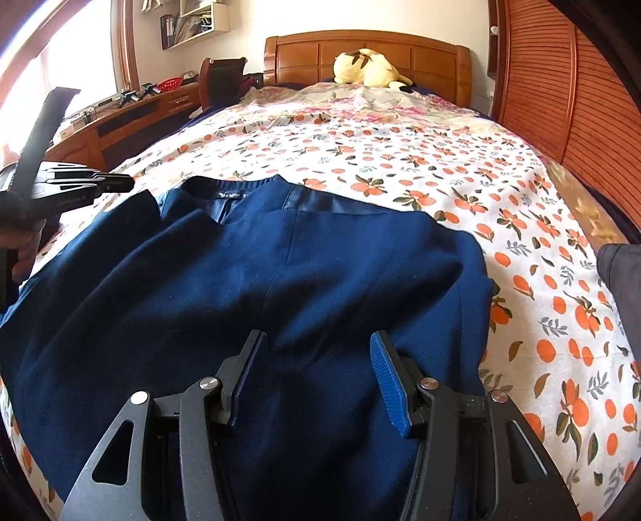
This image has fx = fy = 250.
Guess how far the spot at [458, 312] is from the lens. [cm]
It's roughly 12.4 centimeters from the lens.
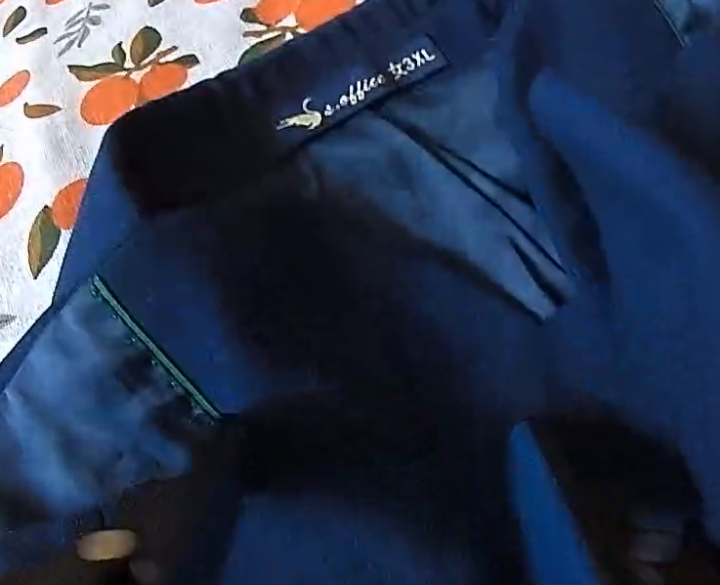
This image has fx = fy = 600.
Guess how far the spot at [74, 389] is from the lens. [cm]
It's roughly 11.5 centimeters from the lens.
